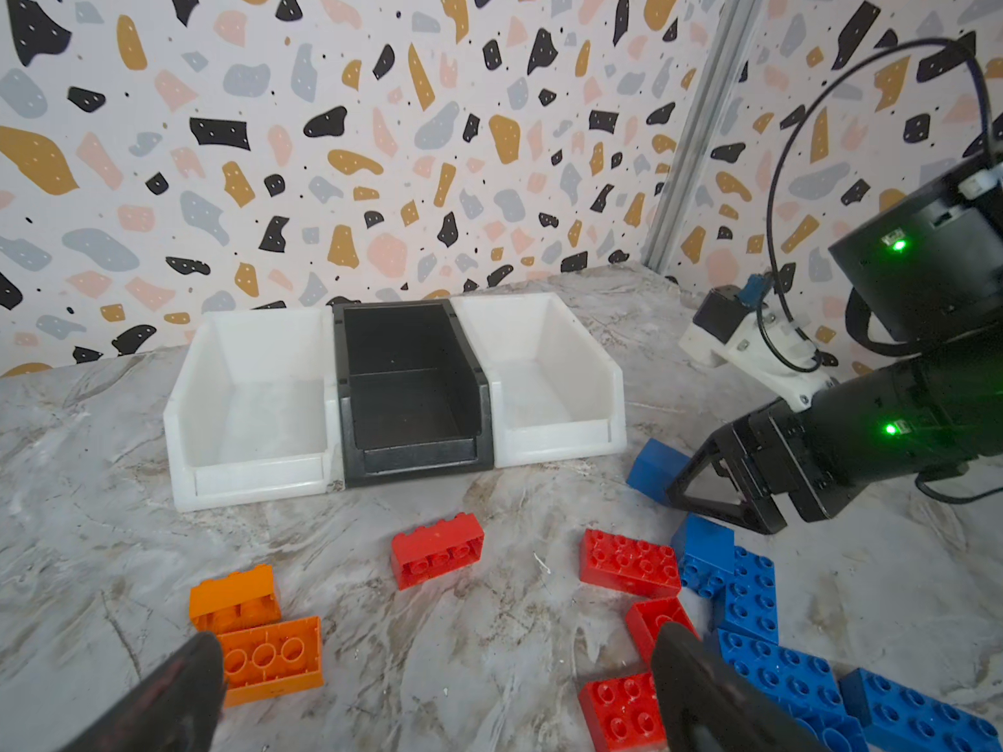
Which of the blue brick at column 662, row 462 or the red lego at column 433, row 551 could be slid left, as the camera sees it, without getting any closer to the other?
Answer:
The red lego.
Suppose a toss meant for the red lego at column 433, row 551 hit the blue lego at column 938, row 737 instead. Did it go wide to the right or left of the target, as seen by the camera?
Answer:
Right.
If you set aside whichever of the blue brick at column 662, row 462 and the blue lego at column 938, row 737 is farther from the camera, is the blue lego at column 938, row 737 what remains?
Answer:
Yes.
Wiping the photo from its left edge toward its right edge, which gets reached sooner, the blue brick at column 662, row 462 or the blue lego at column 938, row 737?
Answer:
The blue brick.
